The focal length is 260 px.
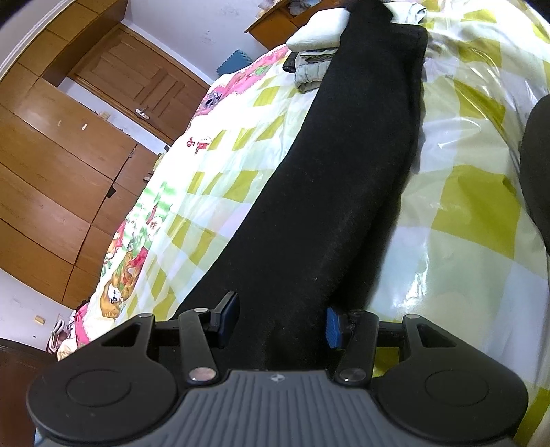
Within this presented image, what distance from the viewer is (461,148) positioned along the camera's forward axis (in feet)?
0.449

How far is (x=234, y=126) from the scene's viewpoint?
0.556 m

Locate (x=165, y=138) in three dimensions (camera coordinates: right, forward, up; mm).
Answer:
(-1241, 2515, 1115)

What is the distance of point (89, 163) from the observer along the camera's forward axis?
1711mm

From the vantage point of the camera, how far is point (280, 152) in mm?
339

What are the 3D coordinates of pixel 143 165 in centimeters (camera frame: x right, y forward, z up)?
(-119.6, 201.4, 65.3)

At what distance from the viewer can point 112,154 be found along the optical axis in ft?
5.996

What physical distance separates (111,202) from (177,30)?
75.28 inches

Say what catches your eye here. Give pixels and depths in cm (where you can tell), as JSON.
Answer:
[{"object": "yellow-and-white checked bedspread", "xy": [463, 213], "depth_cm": 12.2}, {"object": "black pants", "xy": [329, 192]}]

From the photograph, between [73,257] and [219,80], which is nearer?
[219,80]

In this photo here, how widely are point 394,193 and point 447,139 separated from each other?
6.5 centimetres

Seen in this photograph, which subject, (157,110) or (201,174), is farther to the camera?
(157,110)

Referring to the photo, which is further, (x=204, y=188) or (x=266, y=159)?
(x=204, y=188)

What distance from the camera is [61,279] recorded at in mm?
1694

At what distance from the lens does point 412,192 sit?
0.153 m

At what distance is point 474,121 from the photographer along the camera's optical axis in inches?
5.26

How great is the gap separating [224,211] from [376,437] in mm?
363

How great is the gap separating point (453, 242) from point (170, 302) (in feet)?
1.165
